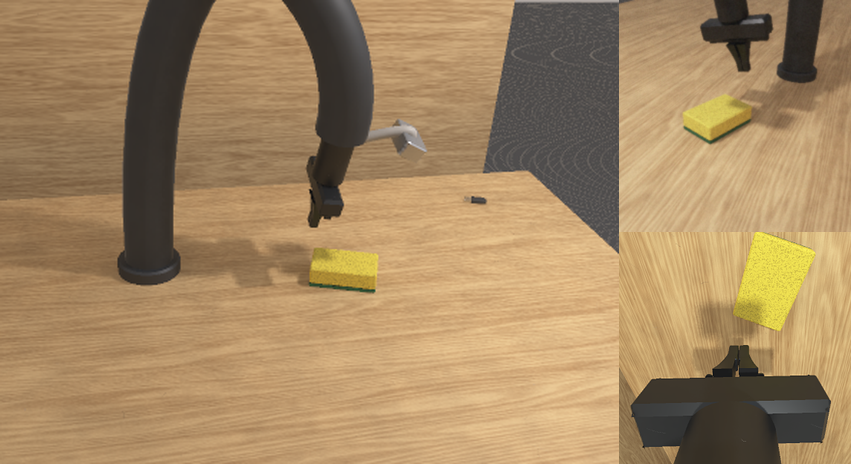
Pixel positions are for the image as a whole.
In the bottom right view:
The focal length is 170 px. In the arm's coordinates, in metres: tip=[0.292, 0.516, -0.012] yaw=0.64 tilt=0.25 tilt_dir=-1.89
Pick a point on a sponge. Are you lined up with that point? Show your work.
Sponge: at (771, 279)
Where the gripper would land: (754, 313)
Offset right in the picture ≈ 0.025 m
Offset up in the picture ≈ 0.056 m
Picture right, in the arm's axes = (cos(yaw), sin(yaw)) = (cos(0.64), sin(0.64)) = (0.802, 0.597)
Picture up, in the arm's axes = (-sin(yaw), cos(yaw)) = (-0.597, 0.802)
Move = offset right * picture right + offset up * picture up = 0.025 * (0.802, 0.597) + 0.056 * (-0.597, 0.802) = (-0.013, 0.060) m
Goal = tip + move = (0.292, 0.516) + (-0.013, 0.060) = (0.279, 0.576) m
Distance to move = sqrt((-0.013)^2 + 0.060^2) = 0.061 m
Lined up (within 0.02 m)? 0.061 >= 0.02, so no
